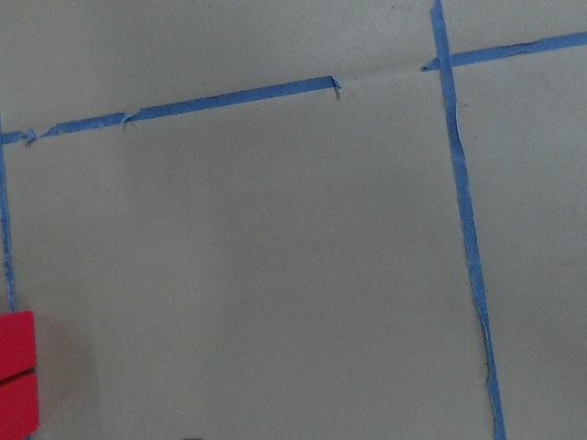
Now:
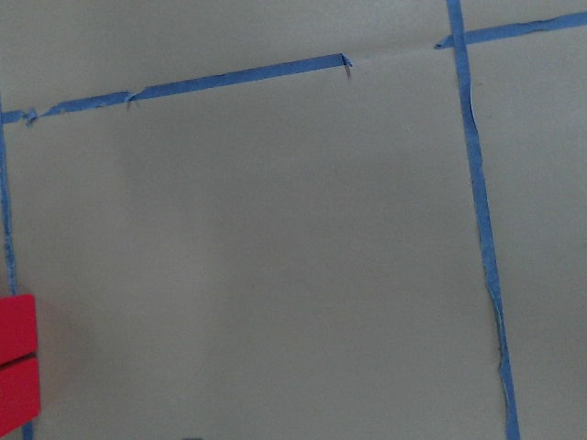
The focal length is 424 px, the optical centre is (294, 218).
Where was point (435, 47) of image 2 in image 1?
[421, 69]
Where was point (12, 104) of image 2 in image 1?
[12, 125]
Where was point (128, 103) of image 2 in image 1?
[125, 123]
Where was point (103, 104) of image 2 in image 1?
[100, 125]
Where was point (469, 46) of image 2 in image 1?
[454, 68]
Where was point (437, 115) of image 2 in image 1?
[424, 136]
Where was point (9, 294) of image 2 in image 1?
[8, 311]
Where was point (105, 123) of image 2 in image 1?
[102, 143]
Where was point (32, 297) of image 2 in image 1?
[31, 313]
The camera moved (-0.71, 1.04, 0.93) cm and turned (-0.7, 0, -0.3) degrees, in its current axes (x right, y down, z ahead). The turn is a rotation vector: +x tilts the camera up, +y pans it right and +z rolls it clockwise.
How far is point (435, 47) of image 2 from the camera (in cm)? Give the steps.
Same point in image 1: (421, 69)
Lens distortion: small
With the camera's turn undone = (421, 69) rotated by (0.7, 0, 0.3) degrees = (422, 64)
Parallax in y = 64 − 47 = 17 px
Pixels from centre = 64 − 218 = -154 px
Depth = (focal length × move down − pixels from centre × move ahead) ÷ parallax = (424 × 1.04 − (-154) × 0.93) ÷ 17 = (440.96 − (-143.22)) ÷ 17 = 584.18 ÷ 17 = 34.4 cm
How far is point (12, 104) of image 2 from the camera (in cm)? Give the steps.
Same point in image 1: (12, 125)
Lens distortion: small
With the camera's turn undone = (12, 125) rotated by (0.7, 0, 0.3) degrees = (12, 118)
Parallax in y = 118 − 104 = 14 px
Pixels from centre = 118 − 218 = -100 px
Depth = (focal length × move down − pixels from centre × move ahead) ÷ parallax = (424 × 1.04 − (-100) × 0.93) ÷ 14 = (440.96 − (-93)) ÷ 14 = 533.96 ÷ 14 = 38.1 cm
